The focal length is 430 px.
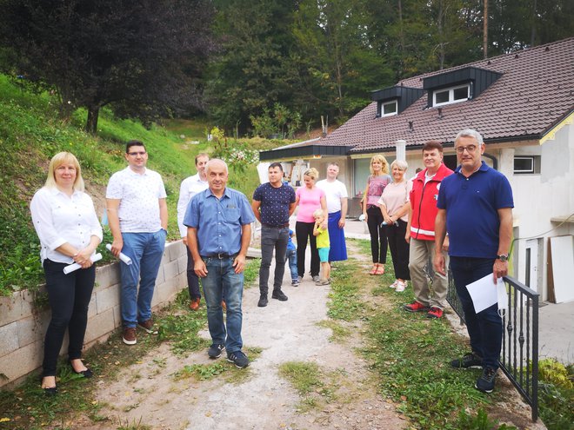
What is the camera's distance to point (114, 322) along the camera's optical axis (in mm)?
4219

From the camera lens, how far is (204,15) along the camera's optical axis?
12.2 meters

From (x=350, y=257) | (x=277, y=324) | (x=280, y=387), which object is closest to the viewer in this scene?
(x=280, y=387)

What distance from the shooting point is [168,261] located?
5293 millimetres

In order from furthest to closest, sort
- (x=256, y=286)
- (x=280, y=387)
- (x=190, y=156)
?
(x=190, y=156), (x=256, y=286), (x=280, y=387)

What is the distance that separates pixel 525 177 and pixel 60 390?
40.9 feet

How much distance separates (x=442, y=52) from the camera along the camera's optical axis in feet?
94.2

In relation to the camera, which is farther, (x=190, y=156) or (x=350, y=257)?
(x=190, y=156)

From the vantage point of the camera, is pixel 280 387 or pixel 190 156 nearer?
pixel 280 387

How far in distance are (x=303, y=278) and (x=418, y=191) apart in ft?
8.71

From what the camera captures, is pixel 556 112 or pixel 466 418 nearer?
pixel 466 418

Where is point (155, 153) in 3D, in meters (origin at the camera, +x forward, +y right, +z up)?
(12.88, -3.96, 1.86)

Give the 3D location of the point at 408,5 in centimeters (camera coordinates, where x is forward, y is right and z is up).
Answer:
(3350, 950, 1641)

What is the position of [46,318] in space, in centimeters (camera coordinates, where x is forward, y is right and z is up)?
(343, -193, -83)

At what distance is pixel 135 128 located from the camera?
53.8 feet

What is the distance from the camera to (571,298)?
44.6 feet

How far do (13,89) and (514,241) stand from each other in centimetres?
1439

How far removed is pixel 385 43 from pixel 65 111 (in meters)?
29.6

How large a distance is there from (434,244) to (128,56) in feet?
30.0

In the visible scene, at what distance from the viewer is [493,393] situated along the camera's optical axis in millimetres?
3209

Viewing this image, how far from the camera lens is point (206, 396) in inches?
126

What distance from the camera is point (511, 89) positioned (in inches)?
543

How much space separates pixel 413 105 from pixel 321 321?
47.4 feet
